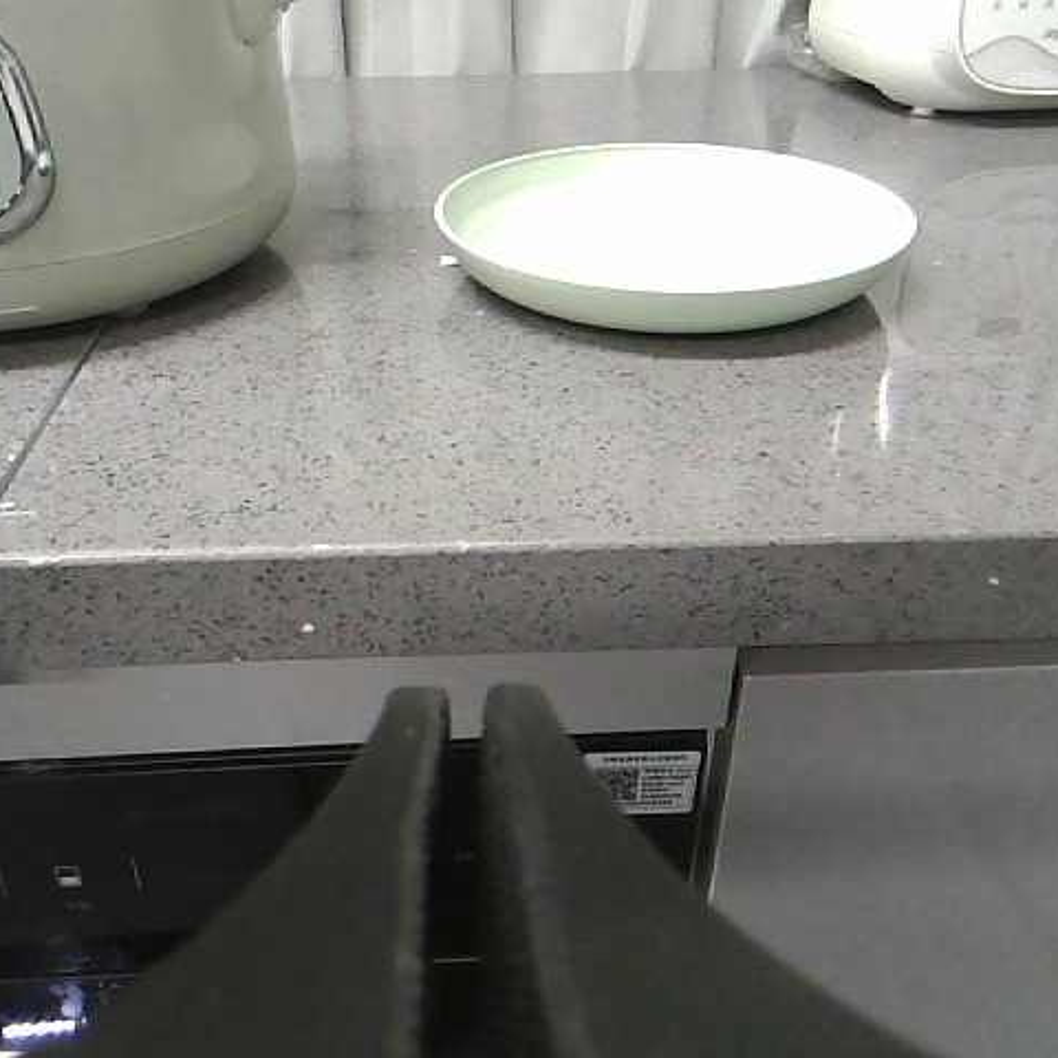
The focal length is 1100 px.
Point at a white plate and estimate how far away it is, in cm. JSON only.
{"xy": [633, 236], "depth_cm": 49.8}
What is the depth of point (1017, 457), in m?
0.340
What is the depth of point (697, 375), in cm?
39.1
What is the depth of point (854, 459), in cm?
34.0
